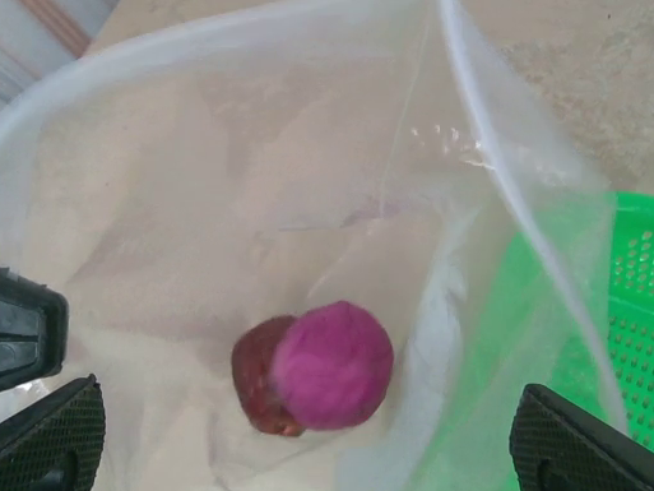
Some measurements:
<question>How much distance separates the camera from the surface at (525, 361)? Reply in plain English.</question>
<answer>I'd estimate 0.362 m.</answer>
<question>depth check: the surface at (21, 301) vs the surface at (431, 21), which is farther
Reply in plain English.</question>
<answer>The surface at (431, 21) is the farther one.</answer>
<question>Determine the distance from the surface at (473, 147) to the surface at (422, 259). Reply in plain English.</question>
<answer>About 0.110 m, straight-line.</answer>
